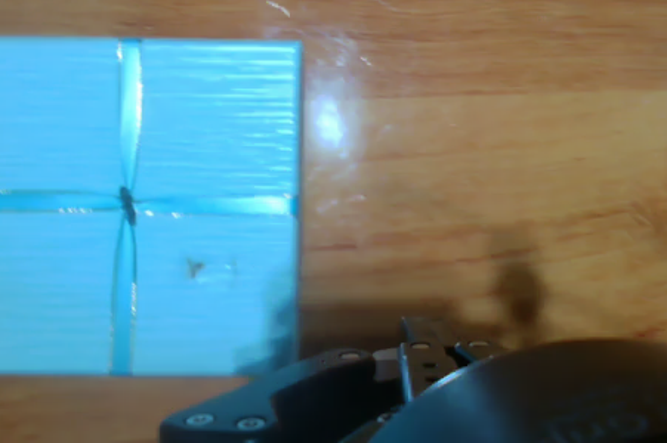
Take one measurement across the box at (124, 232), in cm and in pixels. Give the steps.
Real size ≈ 14.6 cm
Edge pixels: (122, 374), (127, 39)
Size in the image = √((127 - 122)² + (374 - 39)²) = 335 px
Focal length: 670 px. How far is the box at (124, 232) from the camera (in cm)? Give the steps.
Depth = focal length × real size / size in the image = 670 × 14.6 / 335 = 29.2 cm
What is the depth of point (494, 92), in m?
0.374
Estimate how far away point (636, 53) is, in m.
0.376
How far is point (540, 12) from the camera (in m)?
0.375
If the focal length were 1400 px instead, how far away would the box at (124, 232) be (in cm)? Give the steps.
Depth = focal length × real size / size in the image = 1400 × 14.6 / 335 = 61.0 cm
